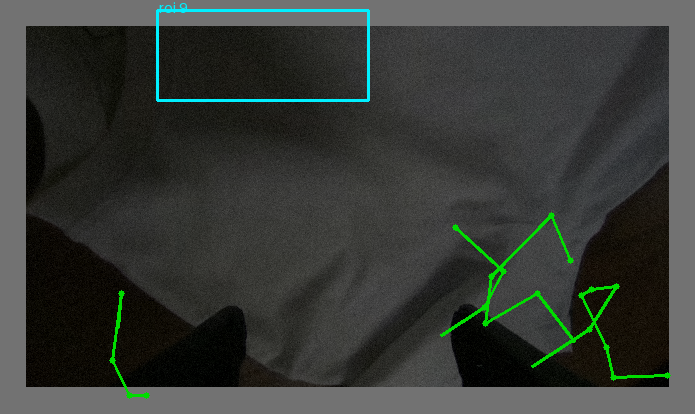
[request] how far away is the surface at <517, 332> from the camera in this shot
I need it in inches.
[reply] 8.7 in
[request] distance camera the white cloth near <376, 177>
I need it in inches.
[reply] 6.6 in
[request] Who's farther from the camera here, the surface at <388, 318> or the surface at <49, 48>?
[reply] the surface at <388, 318>
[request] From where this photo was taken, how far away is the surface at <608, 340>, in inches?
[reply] 10.0 in
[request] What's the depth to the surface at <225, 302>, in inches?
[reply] 6.4 in
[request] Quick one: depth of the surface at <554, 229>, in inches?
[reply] 8.3 in
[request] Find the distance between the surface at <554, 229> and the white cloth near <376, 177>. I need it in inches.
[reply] 5.1 in
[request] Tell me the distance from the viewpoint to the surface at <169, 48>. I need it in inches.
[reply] 5.1 in
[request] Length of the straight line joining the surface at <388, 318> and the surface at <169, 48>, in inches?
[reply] 6.8 in
